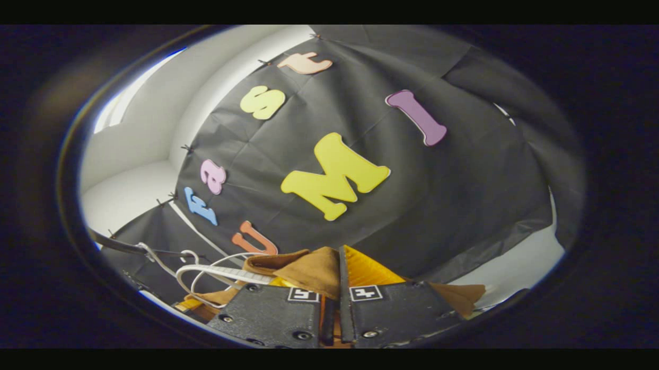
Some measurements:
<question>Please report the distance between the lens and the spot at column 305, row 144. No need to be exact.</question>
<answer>That's 69 cm.</answer>
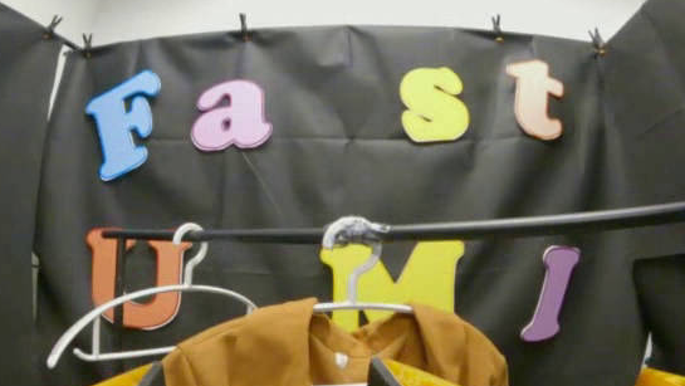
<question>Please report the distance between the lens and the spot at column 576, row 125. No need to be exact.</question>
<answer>That's 94 cm.</answer>
